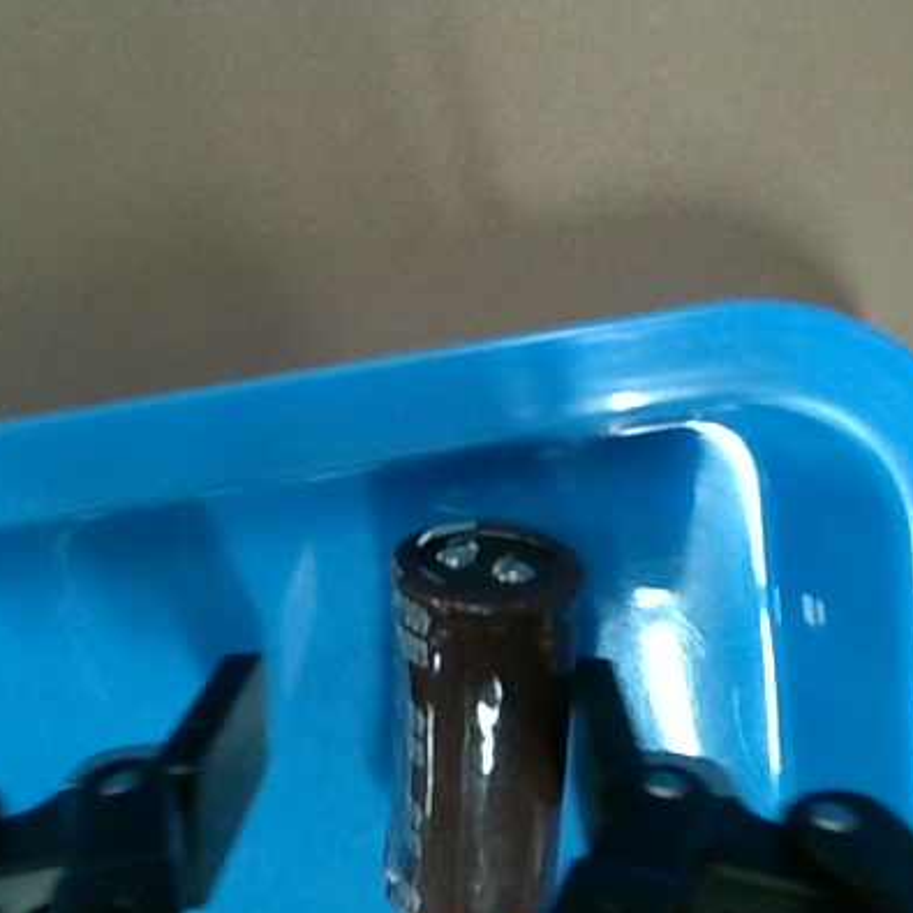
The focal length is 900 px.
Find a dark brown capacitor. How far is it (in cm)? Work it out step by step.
Location: (481, 592)
Endpoints: (395, 730), (566, 734)
Apparent size = √((566 - 395)² + (734 - 730)²) = 171 px
True size ≈ 2.6 cm
Depth = focal length · true size / apparent size = 900 · 2.6 / 171 = 13.7 cm
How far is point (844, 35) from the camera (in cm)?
13.4
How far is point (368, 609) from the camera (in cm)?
15.7
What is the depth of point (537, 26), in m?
0.134
